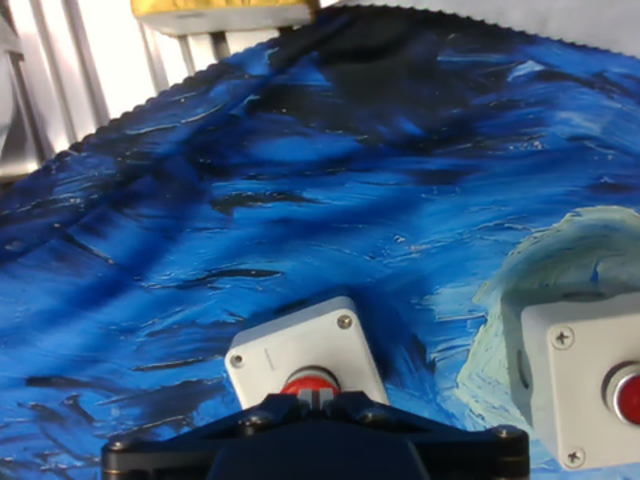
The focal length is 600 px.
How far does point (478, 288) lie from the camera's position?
36.8 cm

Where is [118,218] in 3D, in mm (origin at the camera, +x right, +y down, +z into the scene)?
(-123, -13, 369)

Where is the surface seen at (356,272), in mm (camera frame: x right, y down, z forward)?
(23, 20, 370)

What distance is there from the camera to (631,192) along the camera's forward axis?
0.360m

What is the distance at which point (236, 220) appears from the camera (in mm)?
364

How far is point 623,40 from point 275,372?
0.273 meters

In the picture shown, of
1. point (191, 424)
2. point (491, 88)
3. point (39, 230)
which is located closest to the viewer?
point (39, 230)

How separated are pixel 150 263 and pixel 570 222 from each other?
0.839 ft

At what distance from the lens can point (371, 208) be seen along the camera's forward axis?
36.3 cm

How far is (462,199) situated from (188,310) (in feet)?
0.592

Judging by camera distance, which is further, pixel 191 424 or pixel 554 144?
pixel 191 424

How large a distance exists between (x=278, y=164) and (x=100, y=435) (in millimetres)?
205

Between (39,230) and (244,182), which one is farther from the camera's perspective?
(244,182)

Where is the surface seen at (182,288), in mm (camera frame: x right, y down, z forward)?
(-85, 30, 371)

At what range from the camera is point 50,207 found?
1.032 ft

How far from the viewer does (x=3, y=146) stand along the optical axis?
14.35 inches

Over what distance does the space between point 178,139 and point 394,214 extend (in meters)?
0.133

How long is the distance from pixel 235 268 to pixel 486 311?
0.514ft

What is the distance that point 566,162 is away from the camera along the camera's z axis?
1.175 feet

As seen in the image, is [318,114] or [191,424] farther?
[191,424]

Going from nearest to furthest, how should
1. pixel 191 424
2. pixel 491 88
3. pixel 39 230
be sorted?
pixel 39 230 → pixel 491 88 → pixel 191 424

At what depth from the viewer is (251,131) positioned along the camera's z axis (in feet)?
1.185

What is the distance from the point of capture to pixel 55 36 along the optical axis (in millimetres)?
359
